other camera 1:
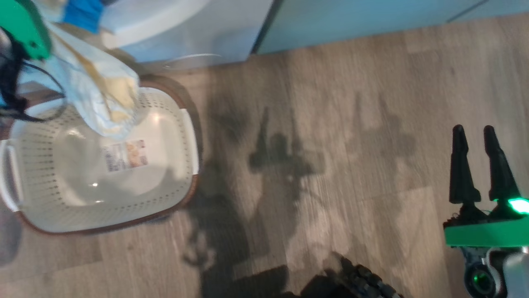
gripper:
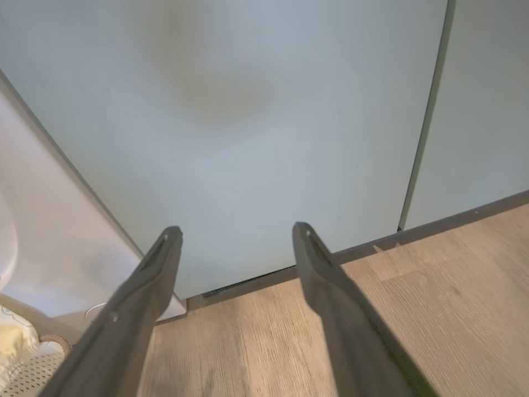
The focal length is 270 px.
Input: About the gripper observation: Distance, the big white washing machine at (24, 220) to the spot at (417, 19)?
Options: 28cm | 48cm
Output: 48cm
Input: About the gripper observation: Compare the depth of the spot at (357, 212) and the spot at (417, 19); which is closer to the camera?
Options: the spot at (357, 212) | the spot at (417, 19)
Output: the spot at (417, 19)
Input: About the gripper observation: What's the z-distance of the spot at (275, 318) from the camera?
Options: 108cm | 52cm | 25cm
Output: 52cm
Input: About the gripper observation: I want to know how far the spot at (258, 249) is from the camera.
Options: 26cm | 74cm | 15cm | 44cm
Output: 44cm
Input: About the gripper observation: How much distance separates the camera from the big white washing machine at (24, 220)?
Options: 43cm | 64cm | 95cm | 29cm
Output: 29cm
